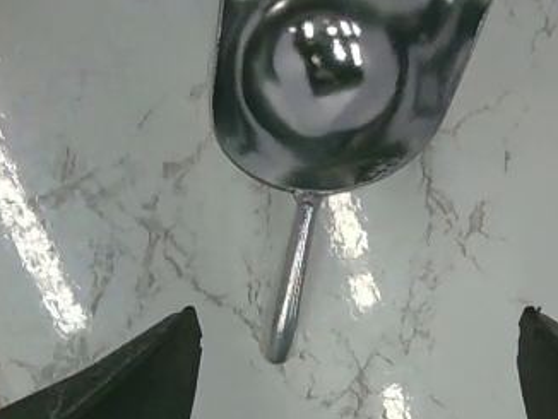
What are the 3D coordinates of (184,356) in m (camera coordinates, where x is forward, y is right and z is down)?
(0.138, -0.019, 0.030)

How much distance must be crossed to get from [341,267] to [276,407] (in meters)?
0.059

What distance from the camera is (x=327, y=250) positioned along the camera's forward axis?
21.5 centimetres

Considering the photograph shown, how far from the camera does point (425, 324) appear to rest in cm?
22.8

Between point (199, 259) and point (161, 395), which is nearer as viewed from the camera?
point (161, 395)

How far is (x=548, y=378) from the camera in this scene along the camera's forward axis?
0.119 meters

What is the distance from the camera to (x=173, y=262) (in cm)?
21.4

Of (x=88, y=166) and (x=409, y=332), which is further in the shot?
(x=409, y=332)

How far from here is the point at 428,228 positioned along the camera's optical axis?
21.4 centimetres

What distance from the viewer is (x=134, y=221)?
0.208m

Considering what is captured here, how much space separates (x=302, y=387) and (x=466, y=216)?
8.3cm

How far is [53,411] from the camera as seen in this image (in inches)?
3.73

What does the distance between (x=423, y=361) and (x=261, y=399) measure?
0.194ft

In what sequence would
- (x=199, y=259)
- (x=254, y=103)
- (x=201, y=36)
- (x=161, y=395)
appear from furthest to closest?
(x=199, y=259) > (x=201, y=36) > (x=254, y=103) > (x=161, y=395)

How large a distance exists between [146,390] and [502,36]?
142 millimetres

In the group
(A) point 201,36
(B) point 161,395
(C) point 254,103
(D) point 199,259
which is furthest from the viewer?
(D) point 199,259

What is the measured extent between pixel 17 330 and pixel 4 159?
0.184ft

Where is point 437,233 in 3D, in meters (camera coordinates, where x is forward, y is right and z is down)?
(0.215, 0.052, 0.008)

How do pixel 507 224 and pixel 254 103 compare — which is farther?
pixel 507 224

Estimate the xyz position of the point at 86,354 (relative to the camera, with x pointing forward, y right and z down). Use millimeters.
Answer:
(224, -62, 47)

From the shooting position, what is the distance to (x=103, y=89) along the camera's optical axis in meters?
0.193

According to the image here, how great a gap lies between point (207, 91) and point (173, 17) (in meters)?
0.021

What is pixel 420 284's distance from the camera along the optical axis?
0.222 metres
